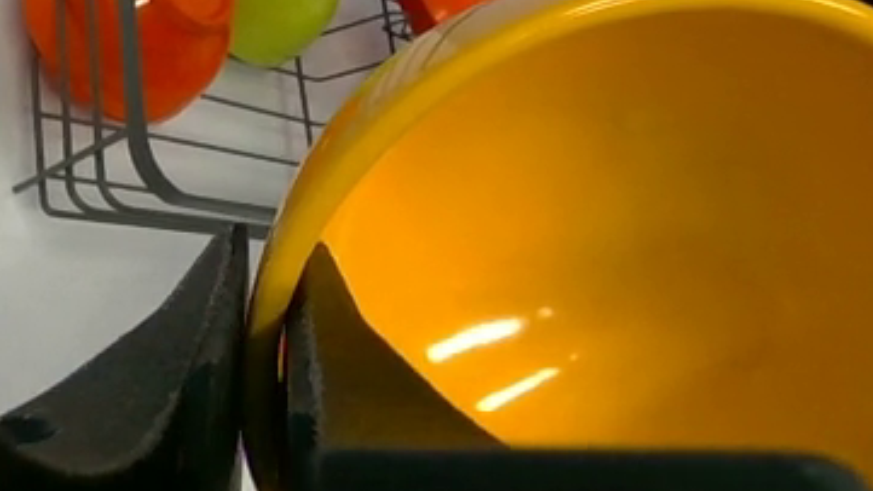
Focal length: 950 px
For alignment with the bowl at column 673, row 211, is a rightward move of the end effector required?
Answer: Yes.
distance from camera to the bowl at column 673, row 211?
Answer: 17 cm.
